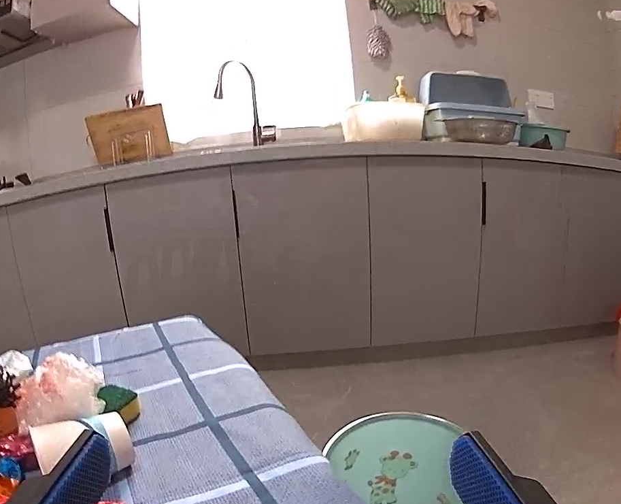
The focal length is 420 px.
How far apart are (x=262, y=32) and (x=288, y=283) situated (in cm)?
116.0

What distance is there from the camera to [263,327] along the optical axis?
140.8cm

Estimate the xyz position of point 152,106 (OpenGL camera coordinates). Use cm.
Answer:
(-64.3, 63.3, -161.3)

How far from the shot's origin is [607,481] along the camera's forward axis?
769mm

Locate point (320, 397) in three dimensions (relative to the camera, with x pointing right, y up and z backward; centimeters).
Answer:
(3.6, -46.4, -129.5)

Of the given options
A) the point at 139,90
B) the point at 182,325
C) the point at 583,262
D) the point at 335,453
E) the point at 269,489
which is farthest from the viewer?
the point at 139,90

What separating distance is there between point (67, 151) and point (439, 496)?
200.2 centimetres

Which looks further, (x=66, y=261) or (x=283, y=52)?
(x=283, y=52)

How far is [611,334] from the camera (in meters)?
1.544

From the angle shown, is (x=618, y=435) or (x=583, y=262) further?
(x=583, y=262)

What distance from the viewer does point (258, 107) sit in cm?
165.8

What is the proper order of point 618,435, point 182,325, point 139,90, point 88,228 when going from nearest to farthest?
point 182,325 → point 618,435 → point 88,228 → point 139,90

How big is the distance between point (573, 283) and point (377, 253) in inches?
33.53

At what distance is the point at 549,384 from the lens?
1240 mm

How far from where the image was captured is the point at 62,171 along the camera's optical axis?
1.753 meters

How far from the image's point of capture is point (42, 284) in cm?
131.0

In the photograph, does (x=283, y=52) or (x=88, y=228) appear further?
(x=283, y=52)

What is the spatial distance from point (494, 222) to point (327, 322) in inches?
26.97

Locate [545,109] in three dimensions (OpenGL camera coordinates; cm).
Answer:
(121.1, 78.0, -185.2)

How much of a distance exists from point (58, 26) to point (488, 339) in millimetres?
2169

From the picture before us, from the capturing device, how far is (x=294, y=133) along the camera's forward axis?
1.816m

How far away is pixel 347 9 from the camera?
170.3 centimetres

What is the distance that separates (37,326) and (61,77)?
119.9 cm
